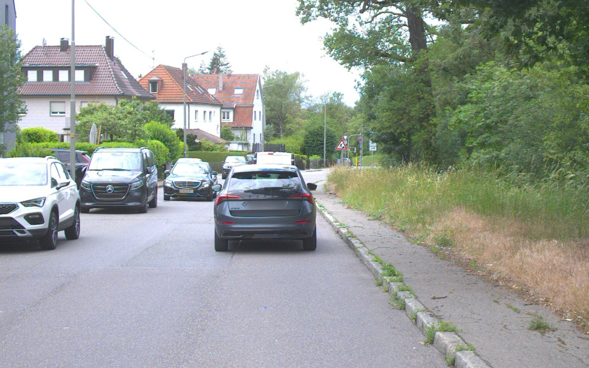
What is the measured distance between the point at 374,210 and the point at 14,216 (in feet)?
53.9

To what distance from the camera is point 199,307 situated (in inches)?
484

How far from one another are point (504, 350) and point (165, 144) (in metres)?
55.0

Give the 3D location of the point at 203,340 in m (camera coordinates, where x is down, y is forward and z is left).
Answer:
(1.41, 10.08, 0.83)

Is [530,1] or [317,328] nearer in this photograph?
[317,328]

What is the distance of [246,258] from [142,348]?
893cm

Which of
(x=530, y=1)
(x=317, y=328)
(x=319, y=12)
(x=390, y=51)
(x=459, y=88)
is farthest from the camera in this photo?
(x=390, y=51)

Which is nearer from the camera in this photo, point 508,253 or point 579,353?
point 579,353

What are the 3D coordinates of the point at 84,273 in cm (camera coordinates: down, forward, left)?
(126, 1577, 297)

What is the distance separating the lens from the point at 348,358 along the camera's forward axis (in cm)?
907

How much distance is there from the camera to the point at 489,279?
552 inches

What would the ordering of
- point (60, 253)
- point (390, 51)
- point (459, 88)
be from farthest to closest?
point (390, 51) → point (459, 88) → point (60, 253)

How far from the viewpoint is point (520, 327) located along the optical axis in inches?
397

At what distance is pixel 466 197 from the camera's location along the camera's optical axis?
75.3 ft

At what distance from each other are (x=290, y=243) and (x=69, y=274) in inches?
146

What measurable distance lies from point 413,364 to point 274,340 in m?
1.64

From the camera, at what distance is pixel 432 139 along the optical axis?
4915 cm

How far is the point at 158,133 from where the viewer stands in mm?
59510

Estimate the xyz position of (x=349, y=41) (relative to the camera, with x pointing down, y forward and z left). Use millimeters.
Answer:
(-6594, 51689, -2541)

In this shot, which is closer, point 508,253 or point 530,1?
point 530,1

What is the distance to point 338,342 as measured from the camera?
9.93 metres

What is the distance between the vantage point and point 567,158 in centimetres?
2817

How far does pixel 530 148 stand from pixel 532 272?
17723 mm
